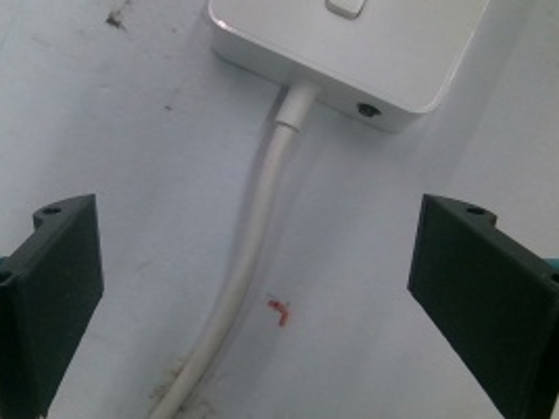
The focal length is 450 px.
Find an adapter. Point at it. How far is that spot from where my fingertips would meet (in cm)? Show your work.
Where the fingertips would meet: at (258, 244), depth ~ 11.2 cm
Adapter: at (361, 30), depth ~ 15.0 cm
Ahead = object depth - fingertip depth = 15.0 - 11.2 = 3.8 cm
Right of the fingertips ~ 3.8 cm
Down from the fingertips ~ -6.9 cm
Distance = sqrt(ahead**2 + right**2 + down**2) = sqrt(3.8**2 + 3.8**2 + (-6.9)**2) = 8.7 cm
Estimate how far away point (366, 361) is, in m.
0.17
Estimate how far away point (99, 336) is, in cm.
18.2
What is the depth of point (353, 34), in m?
0.15
